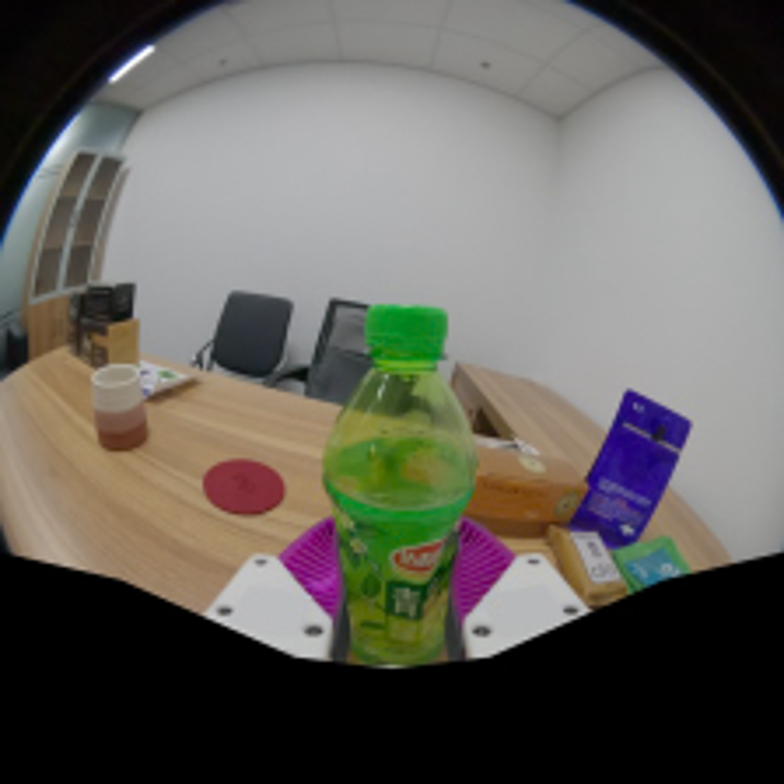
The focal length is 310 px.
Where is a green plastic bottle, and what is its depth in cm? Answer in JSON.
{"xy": [400, 453], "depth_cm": 8.8}
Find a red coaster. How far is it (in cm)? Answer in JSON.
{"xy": [232, 484], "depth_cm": 27.0}
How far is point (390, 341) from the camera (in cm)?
9.3
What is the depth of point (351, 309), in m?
1.25
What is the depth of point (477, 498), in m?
0.27
